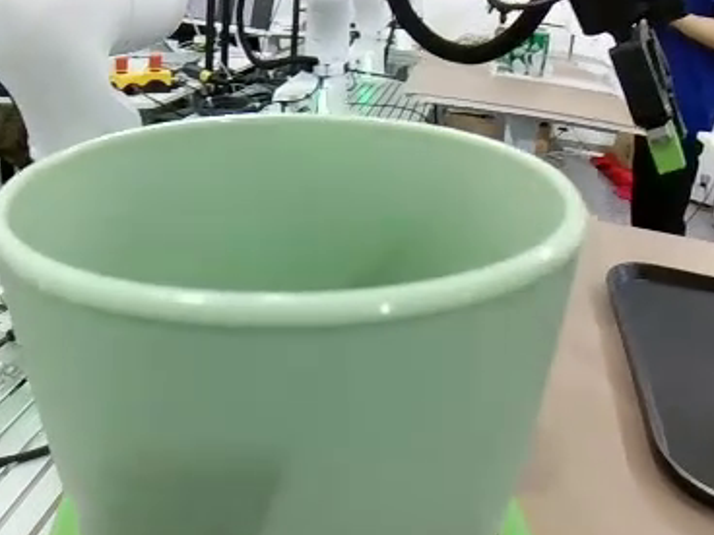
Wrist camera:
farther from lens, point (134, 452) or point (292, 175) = point (292, 175)
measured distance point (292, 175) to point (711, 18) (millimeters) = 2009
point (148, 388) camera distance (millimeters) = 64
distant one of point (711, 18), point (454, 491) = point (711, 18)
